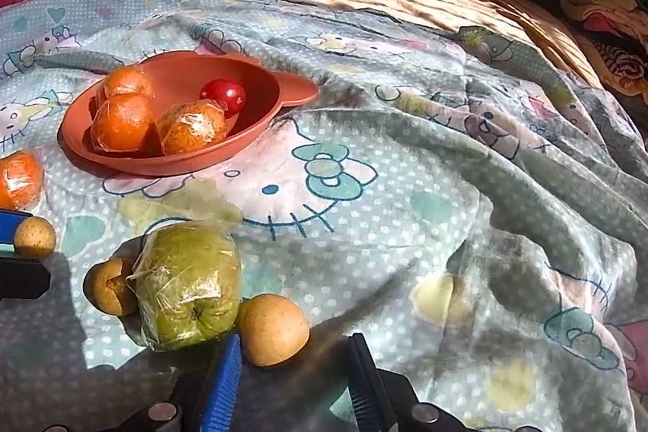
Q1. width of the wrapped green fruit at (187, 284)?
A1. approximately 3.8 centimeters

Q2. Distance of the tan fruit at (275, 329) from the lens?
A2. approximately 11.9 centimeters

